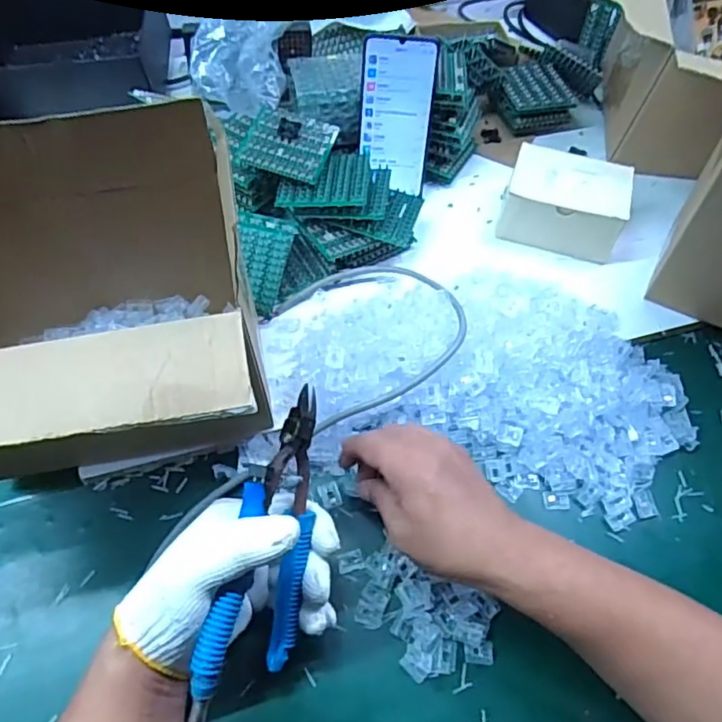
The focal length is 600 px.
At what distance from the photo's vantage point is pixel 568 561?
0.391 meters

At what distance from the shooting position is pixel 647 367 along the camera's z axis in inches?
22.46

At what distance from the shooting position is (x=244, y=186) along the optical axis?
589 millimetres

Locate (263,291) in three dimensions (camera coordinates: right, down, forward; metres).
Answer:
(-0.092, -0.066, 0.570)

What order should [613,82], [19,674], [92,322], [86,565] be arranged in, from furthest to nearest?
[613,82] → [92,322] → [86,565] → [19,674]

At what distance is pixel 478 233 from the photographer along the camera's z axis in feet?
2.200

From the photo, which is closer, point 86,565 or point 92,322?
point 86,565

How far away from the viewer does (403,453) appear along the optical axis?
1.362 feet

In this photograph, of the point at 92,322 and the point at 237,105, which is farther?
the point at 237,105

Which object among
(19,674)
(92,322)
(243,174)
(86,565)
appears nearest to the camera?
(19,674)

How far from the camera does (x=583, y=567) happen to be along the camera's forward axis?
0.390 m

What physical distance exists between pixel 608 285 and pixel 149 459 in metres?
0.483

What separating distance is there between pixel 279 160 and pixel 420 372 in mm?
253

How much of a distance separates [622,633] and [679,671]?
35 millimetres

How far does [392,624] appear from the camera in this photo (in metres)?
0.447

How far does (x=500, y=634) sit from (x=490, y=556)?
101 mm

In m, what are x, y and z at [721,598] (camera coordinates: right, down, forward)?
(0.288, 0.190, 0.481)

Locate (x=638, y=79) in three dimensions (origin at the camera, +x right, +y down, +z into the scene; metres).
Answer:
(0.298, -0.302, 0.647)

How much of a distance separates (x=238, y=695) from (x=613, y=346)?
1.379ft

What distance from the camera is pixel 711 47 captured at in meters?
0.662

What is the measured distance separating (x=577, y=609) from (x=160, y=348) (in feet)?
0.995

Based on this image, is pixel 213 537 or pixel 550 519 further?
pixel 550 519

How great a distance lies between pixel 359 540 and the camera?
478mm
